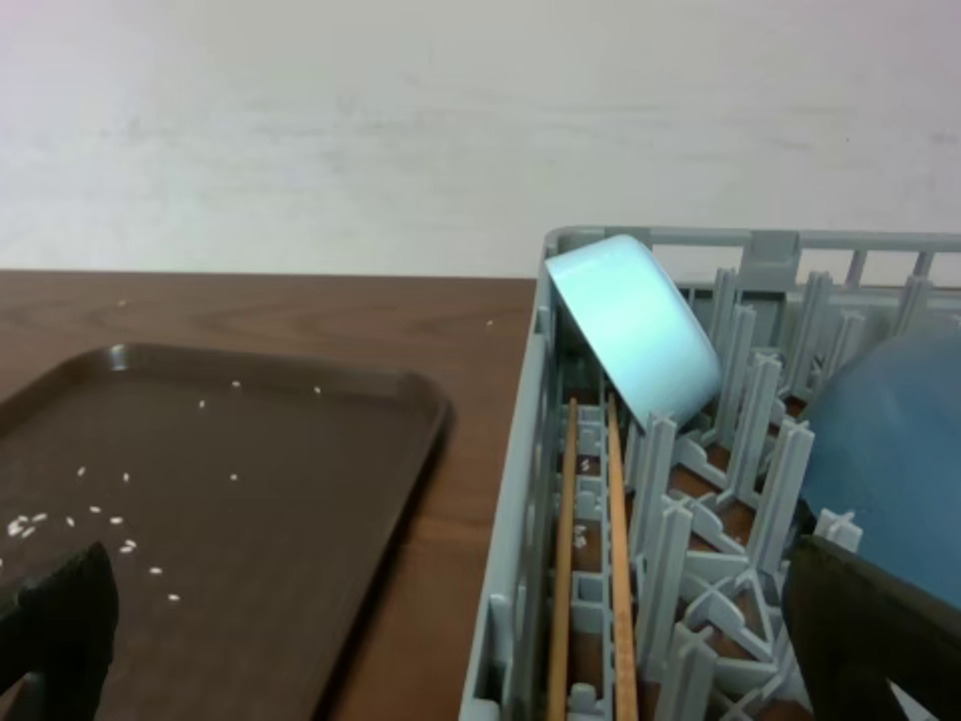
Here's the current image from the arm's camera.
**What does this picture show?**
A brown tray scattered with small white bits sits on a wooden surface beside a grey plastic rack holding blue items and two thin wooden sticks, with a pale wall behind.

**What is the length of the object at pixel (631, 331) at its widest or tallest, whichever is longer? Tell me briefly.**
0.099 m, roughly.

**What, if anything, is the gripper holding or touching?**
Nothing

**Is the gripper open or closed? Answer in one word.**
Open

